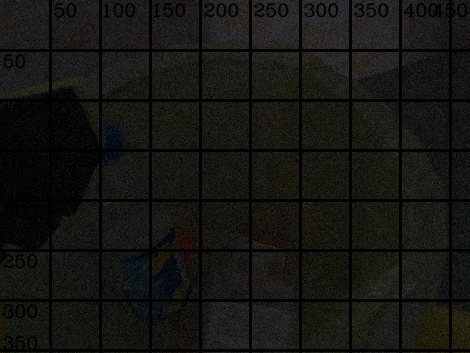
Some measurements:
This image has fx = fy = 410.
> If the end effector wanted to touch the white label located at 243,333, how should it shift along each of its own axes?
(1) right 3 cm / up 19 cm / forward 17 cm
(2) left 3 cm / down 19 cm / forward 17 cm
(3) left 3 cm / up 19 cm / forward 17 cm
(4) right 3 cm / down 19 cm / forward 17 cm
(4)
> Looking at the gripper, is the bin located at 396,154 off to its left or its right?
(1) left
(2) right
(2)
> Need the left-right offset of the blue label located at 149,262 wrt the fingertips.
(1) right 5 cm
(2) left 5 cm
(2)
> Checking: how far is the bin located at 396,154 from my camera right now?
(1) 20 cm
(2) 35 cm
(1)
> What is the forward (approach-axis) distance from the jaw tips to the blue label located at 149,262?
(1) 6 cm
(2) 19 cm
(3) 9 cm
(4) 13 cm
(2)
